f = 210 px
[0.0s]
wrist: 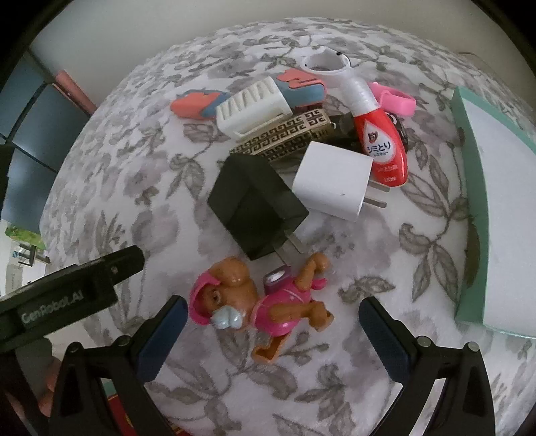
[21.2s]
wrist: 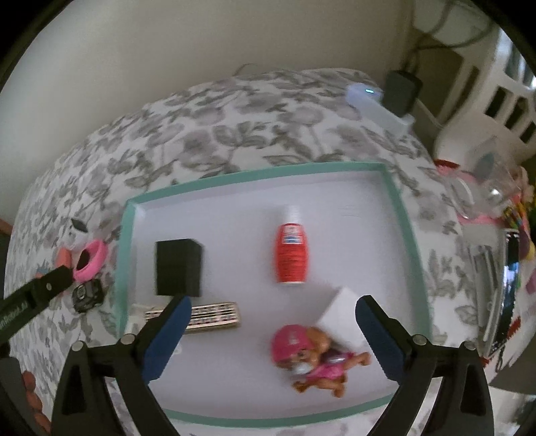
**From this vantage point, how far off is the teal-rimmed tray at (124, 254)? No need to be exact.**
about 180 millimeters

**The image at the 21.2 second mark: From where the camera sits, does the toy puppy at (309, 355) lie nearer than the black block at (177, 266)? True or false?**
true

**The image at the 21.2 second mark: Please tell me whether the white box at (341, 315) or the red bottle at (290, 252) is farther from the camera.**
the red bottle

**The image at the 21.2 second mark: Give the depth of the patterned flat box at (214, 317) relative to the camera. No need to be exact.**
about 152 millimeters

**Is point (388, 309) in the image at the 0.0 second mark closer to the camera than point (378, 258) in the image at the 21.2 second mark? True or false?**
true

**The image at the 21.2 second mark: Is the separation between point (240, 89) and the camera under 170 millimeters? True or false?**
false

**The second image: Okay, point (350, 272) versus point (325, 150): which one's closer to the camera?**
point (350, 272)

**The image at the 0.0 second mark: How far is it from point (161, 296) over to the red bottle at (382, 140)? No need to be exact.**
about 190 millimeters

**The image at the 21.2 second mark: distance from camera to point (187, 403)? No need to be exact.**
about 143 millimeters

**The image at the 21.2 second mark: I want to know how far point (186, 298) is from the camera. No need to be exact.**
about 102 millimeters

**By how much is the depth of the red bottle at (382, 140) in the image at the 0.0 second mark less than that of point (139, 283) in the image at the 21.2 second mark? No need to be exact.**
87 millimeters

